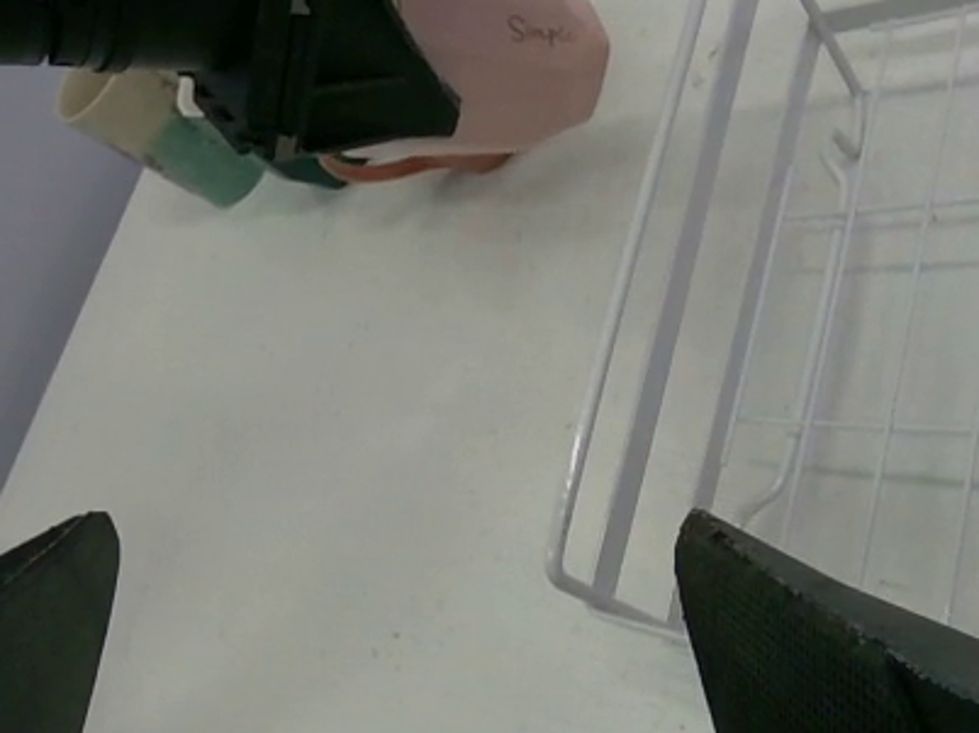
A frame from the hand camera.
Along the gripper's pointing direction, the rack located at (924, 412) lies ahead of the fingertips by 14 cm.
The pink mug located at (517, 40) lies to the gripper's right.
I need to move sideways to line up with the rack located at (924, 412), and the move is 19 cm to the right.
Along where the gripper points, the separation between its tips and the pink mug located at (517, 40) is 27 cm.
